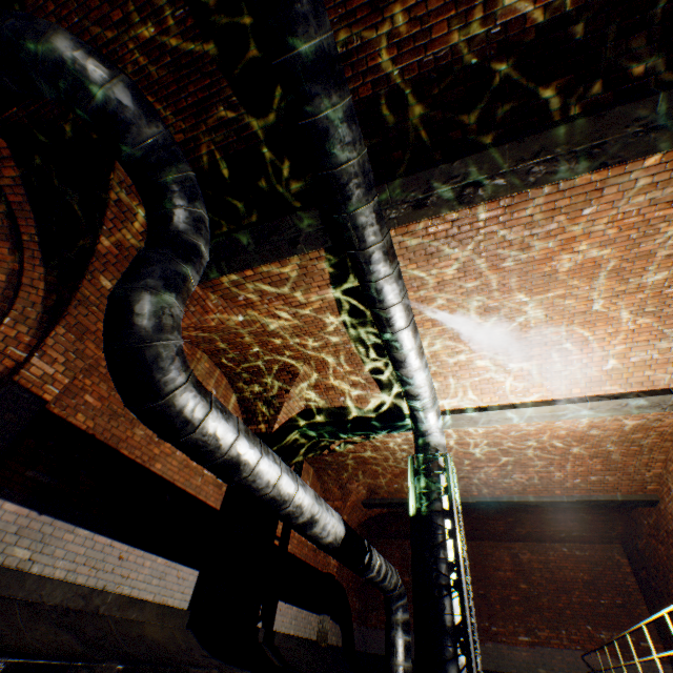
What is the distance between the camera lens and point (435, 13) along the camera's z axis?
10.1 ft

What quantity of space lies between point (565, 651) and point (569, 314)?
1229 cm

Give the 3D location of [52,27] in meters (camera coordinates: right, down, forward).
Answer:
(-2.40, -2.61, 2.84)

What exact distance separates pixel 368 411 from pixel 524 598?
10.6 metres

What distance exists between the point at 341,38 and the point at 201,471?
22.9 ft

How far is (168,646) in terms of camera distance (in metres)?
4.69

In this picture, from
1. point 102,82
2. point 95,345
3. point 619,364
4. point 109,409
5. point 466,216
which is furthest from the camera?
point 619,364

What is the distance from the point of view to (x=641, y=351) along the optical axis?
5637 millimetres

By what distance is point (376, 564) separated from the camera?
7.12 m

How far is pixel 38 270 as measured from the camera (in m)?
4.42

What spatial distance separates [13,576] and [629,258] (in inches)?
334

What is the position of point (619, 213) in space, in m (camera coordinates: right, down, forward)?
(3.43, -1.48, 4.08)

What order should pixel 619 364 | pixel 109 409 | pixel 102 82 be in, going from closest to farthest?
pixel 102 82
pixel 109 409
pixel 619 364

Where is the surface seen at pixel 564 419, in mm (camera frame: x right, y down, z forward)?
(4519, 1639, 6680)

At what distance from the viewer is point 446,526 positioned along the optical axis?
18.2 ft

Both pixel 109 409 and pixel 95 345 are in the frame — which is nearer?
pixel 95 345

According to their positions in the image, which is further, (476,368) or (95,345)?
(476,368)

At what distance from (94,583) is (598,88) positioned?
8123 mm

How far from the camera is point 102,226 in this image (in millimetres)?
4500

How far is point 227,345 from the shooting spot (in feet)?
22.6

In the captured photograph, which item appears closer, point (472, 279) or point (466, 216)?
point (466, 216)

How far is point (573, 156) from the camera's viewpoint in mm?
3410

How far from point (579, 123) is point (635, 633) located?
15214mm
